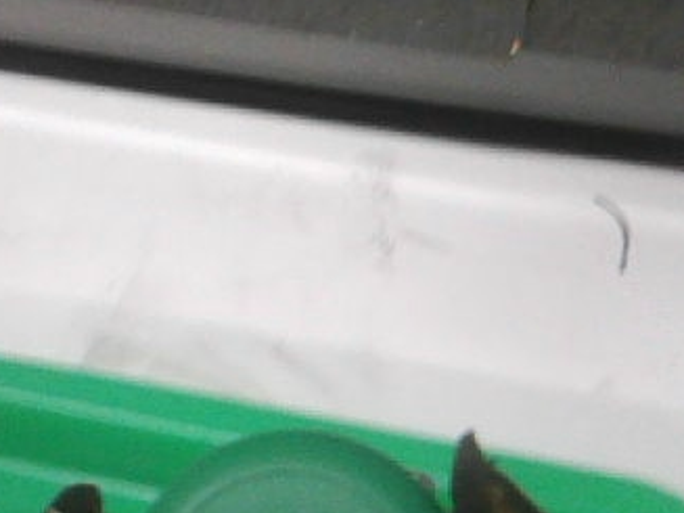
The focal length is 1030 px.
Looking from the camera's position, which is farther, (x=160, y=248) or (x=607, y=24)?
(x=160, y=248)

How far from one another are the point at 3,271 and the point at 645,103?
20.6 centimetres

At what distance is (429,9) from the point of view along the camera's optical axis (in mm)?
283

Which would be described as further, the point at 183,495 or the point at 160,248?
the point at 160,248

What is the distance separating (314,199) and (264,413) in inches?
3.63

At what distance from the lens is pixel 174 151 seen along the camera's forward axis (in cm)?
34.6

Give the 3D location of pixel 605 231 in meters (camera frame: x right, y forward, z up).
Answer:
(0.081, 0.328, 0.008)

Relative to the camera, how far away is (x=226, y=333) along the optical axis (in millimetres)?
312

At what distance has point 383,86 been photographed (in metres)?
0.342

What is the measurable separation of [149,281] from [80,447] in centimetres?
6.3

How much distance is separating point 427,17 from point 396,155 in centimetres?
6.6

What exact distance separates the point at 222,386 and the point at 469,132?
119mm

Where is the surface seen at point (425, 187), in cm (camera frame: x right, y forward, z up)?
(2.7, 33.7, 2.2)

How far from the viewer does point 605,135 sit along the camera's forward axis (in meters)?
0.344

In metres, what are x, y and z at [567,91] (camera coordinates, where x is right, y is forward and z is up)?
(0.068, 0.318, 0.050)

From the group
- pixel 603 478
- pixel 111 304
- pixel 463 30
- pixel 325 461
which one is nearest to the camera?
pixel 325 461

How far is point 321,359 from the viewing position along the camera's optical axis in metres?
0.307

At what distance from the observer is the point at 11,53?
366 mm

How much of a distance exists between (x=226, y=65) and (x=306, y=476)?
27.0cm

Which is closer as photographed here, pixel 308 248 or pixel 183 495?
pixel 183 495

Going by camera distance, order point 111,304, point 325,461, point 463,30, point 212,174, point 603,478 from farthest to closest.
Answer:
point 212,174, point 111,304, point 463,30, point 603,478, point 325,461

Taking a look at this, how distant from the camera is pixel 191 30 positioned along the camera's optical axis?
13.02 inches

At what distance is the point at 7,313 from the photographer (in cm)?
31.7
